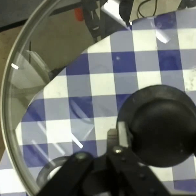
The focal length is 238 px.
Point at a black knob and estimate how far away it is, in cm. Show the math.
Position in the image: (165, 133)
Edges: (144, 88), (180, 163)
Span in the image = sqrt((180 - 144)^2 + (163 - 88)^2) = 83 px
Real span: about 5.8 cm
Distance = focal length * real span / span in the image = 238 * 5.8 / 83 = 16.6 cm
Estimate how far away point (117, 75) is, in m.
0.446
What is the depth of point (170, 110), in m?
0.154
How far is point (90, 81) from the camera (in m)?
0.444
